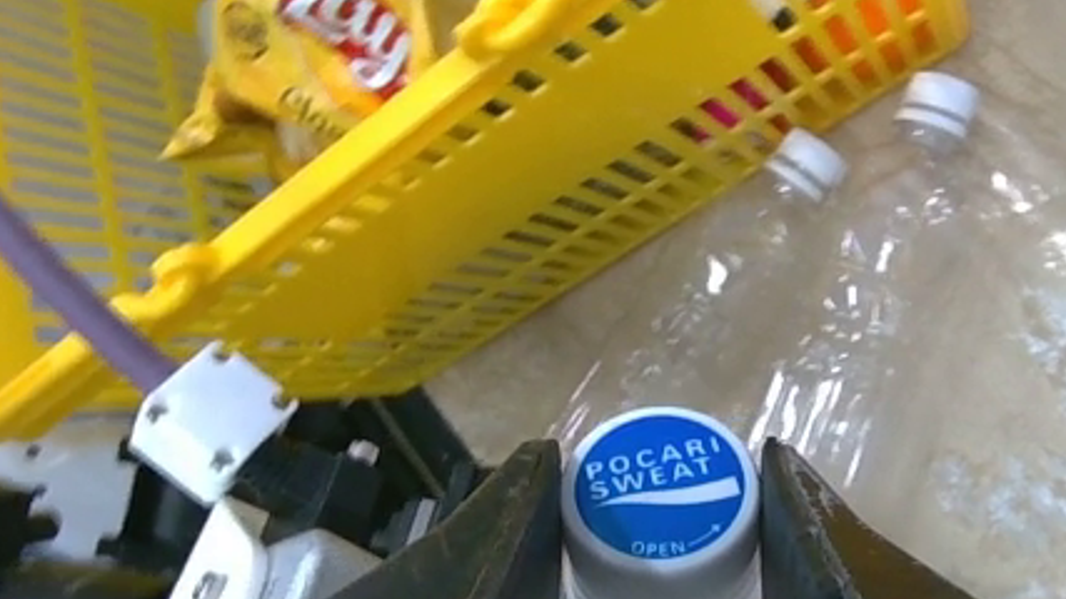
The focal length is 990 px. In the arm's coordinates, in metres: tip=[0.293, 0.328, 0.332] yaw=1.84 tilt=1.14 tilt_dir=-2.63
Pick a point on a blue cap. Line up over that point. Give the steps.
Blue cap: at (657, 500)
Going straight down, the gripper lands at: (662, 455)
Gap right in the picture ≈ 0.009 m
Gap up in the picture ≈ -0.008 m
Picture right, in the arm's axes = (cos(yaw), sin(yaw)) = (cos(1.84), sin(1.84)) = (-0.266, 0.964)
Picture up, in the arm's axes = (-sin(yaw), cos(yaw)) = (-0.964, -0.266)
Move = gap right × picture right + gap up × picture up = 0.009 × (-0.266, 0.964) + (-0.008) × (-0.964, -0.266) = (0.005, 0.011) m
Target = tip + move = (0.293, 0.328) + (0.005, 0.011) = (0.298, 0.339) m
Distance to move = √(0.005² + 0.011²) = 0.012 m
Lined up before moving (within 0.02 m)? 0.012 < 0.02, so yes
